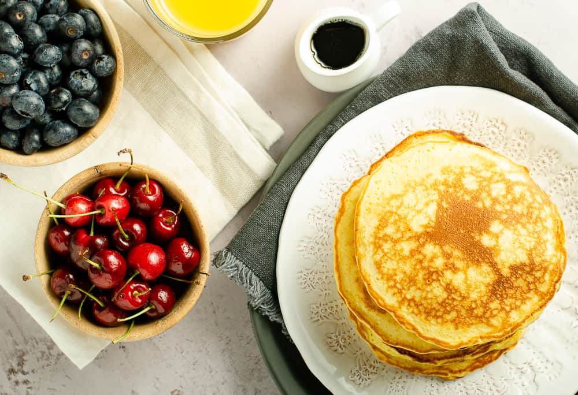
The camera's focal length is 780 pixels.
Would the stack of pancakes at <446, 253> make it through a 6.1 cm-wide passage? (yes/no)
no
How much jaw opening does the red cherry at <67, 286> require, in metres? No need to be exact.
0.02 m
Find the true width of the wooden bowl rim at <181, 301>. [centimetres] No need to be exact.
11 cm
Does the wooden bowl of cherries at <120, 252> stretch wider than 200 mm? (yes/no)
no
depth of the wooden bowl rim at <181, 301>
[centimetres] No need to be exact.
50 cm
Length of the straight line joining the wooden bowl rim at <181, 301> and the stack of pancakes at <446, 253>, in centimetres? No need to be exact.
17 cm
